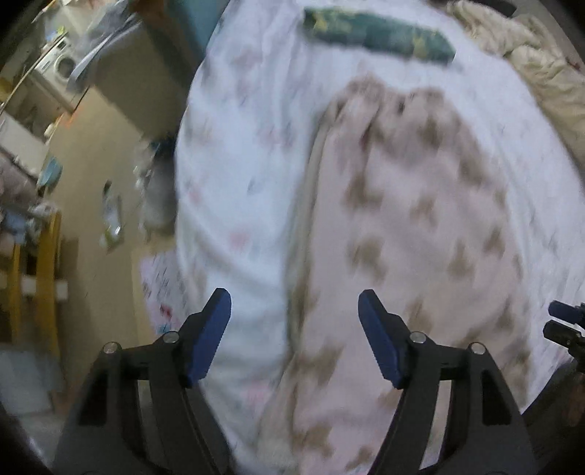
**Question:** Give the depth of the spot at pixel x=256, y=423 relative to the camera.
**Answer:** 164 millimeters

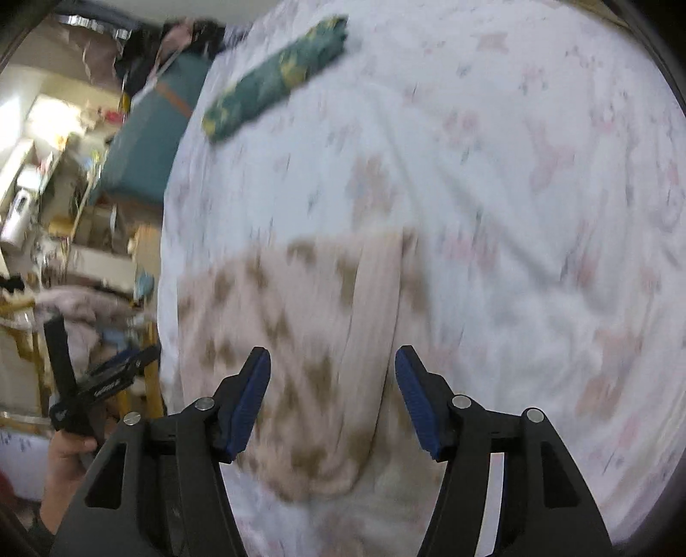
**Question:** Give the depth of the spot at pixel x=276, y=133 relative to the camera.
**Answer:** 334 millimeters

